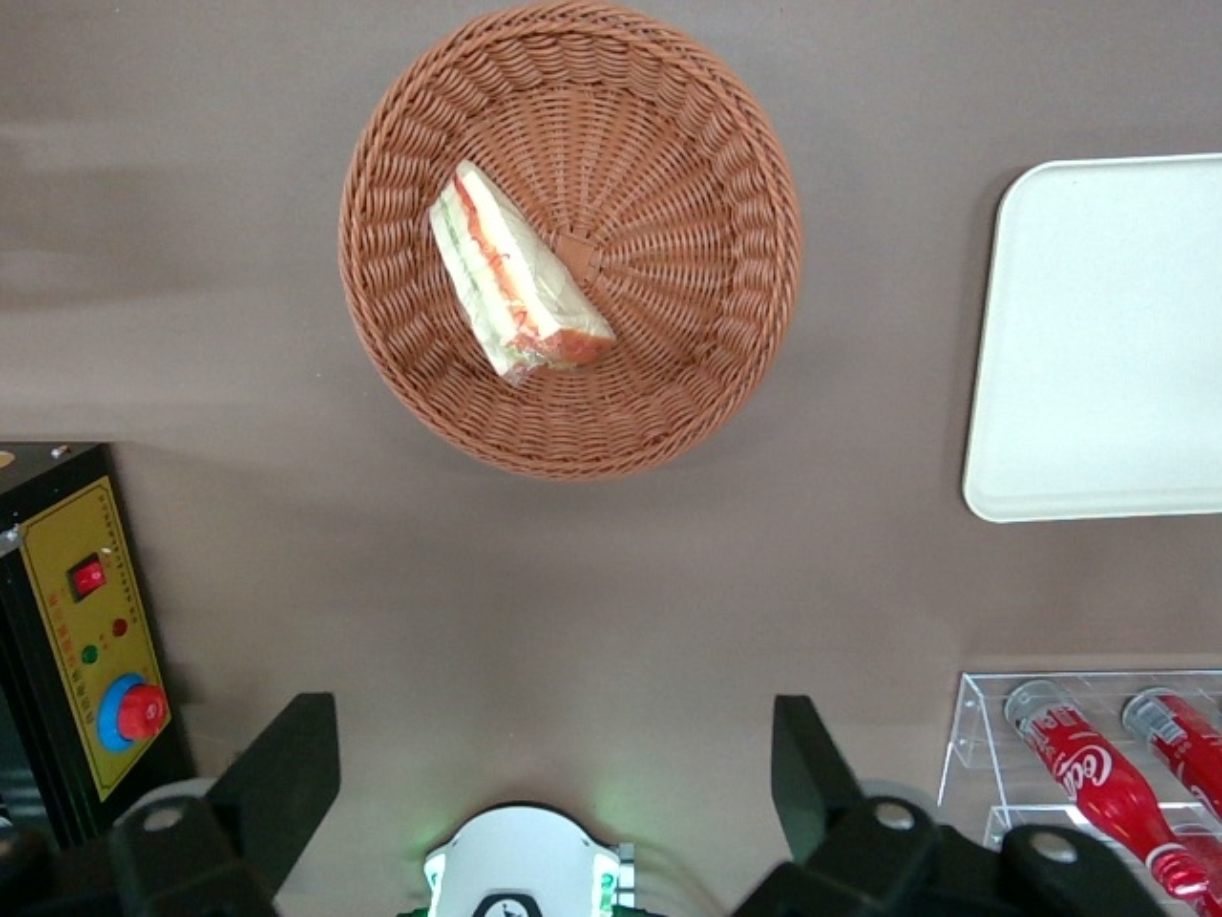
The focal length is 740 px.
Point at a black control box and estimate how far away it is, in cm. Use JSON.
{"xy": [84, 652], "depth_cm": 53.1}
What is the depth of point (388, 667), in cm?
64.3
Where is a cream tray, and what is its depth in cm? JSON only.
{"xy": [1108, 344], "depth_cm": 54.1}
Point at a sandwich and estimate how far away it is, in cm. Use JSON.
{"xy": [514, 268], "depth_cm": 42.7}
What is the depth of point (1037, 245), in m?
0.516
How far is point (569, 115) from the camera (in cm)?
47.5
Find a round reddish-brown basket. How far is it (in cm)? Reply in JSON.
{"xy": [707, 325], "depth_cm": 52.0}
